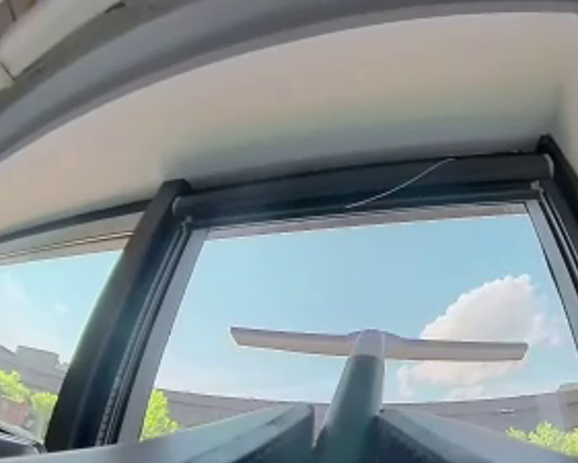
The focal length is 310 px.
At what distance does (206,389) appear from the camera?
561mm

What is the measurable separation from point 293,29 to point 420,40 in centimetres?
21.7

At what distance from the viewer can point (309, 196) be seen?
0.62 meters

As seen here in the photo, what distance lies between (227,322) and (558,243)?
26.04 inches

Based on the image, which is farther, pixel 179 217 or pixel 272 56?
pixel 179 217

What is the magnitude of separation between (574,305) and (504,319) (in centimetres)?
14.4

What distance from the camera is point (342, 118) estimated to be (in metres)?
0.59

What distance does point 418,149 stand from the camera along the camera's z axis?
60.6 cm

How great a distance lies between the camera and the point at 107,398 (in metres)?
0.47

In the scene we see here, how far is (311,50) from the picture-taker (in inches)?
19.89

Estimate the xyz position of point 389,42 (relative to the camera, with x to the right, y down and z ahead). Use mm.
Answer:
(156, -322, 464)

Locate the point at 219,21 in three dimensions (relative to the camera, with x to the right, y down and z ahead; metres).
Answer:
(-0.172, -0.476, 0.654)

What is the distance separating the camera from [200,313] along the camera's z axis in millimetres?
683

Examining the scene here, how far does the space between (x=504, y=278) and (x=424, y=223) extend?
0.22m

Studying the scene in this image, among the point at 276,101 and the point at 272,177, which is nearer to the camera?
the point at 276,101

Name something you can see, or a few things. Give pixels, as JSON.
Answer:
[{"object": "blade", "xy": [377, 342]}]

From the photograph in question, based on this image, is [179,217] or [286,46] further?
[179,217]

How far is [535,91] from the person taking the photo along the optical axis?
0.44 metres
